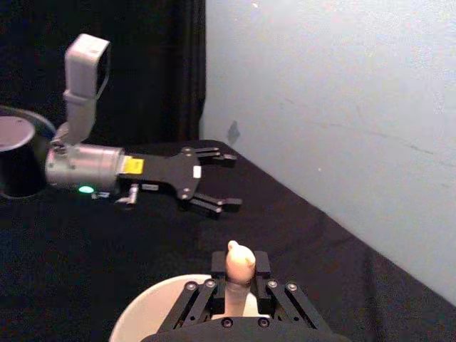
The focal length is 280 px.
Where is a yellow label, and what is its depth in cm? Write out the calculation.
Position in the image: (133, 165)
Endpoints: (124, 164), (142, 167)
Size in the image = sqrt((142 - 124)^2 + (167 - 164)^2) = 18 px
True size ≈ 2.2 cm
Distance = focal length * true size / size in the image = 280 * 2.2 / 18 = 34.2 cm
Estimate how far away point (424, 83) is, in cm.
36.3
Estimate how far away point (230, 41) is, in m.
0.762
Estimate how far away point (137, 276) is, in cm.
35.9
